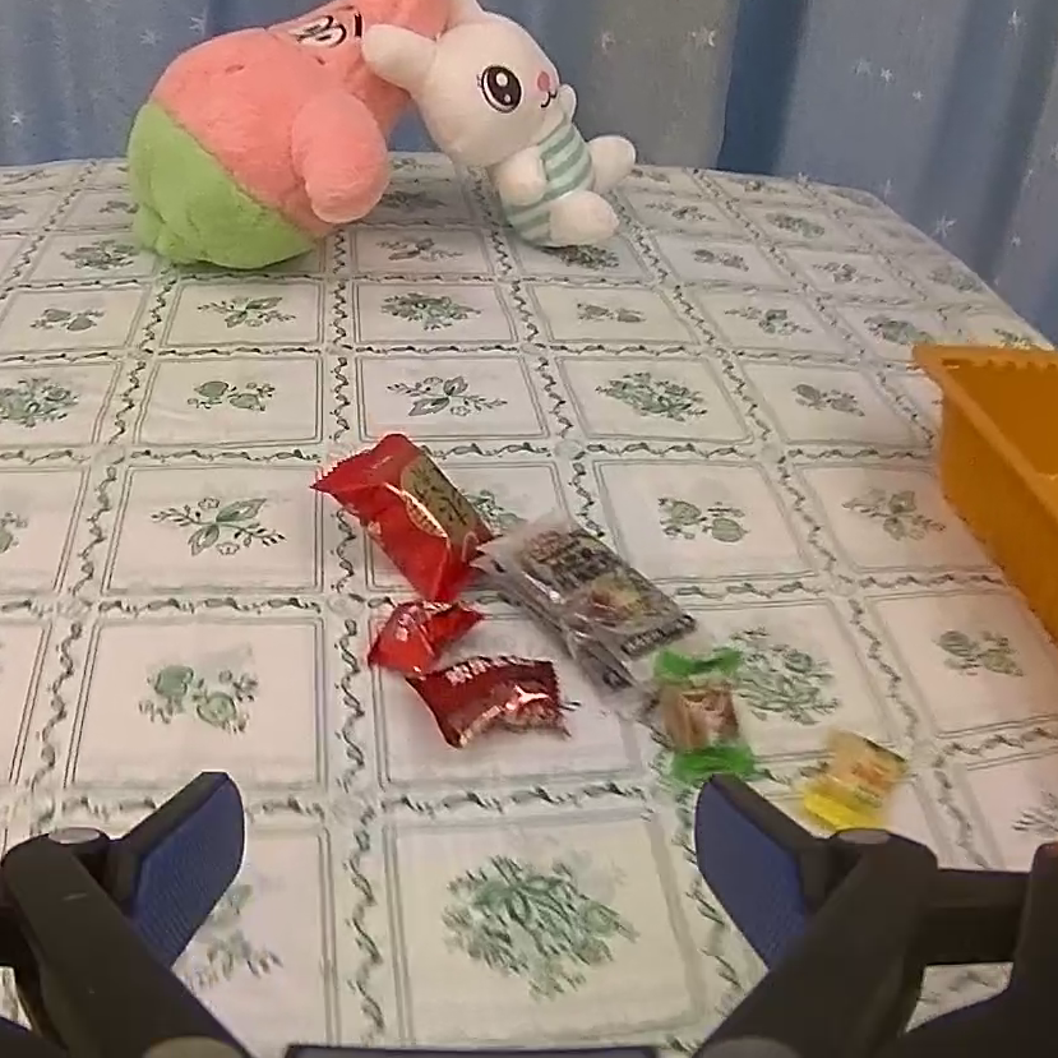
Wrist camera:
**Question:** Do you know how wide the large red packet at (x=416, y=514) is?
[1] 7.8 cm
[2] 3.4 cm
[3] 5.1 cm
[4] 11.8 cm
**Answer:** [2]

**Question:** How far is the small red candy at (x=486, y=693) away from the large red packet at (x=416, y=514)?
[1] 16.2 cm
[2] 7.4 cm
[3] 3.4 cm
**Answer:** [2]

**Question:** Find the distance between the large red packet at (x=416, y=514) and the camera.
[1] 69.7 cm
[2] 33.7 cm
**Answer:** [2]

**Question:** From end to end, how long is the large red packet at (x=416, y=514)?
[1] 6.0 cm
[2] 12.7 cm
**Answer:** [1]

